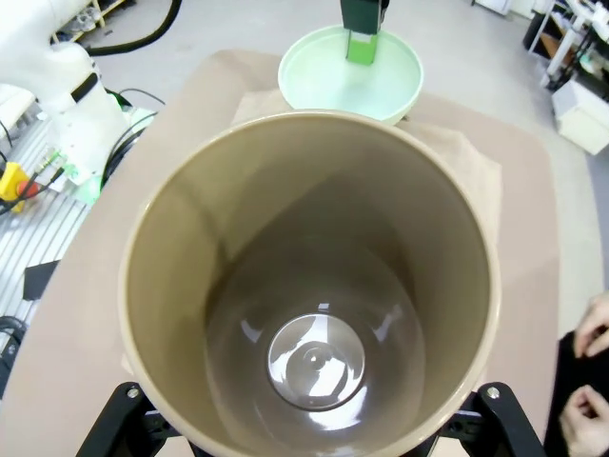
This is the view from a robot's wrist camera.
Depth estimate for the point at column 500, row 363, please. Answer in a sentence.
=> The estimated depth of the point at column 500, row 363 from the camera is 0.31 m.
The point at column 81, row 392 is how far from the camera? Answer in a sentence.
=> The camera sees the point at column 81, row 392 at a depth of 0.28 m.
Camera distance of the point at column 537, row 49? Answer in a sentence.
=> As far as I can tell, the point at column 537, row 49 is 2.21 m from the camera.
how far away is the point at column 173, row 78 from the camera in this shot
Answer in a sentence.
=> The z-distance from the camera to the point at column 173, row 78 is 1.81 m.
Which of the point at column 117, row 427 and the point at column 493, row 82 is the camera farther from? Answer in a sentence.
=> Seen from the camera, of the point at column 117, row 427 and the point at column 493, row 82 the further one is the point at column 493, row 82.
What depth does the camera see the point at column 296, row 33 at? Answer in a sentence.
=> From the viewpoint of this photo, the point at column 296, row 33 is 2.03 m away.
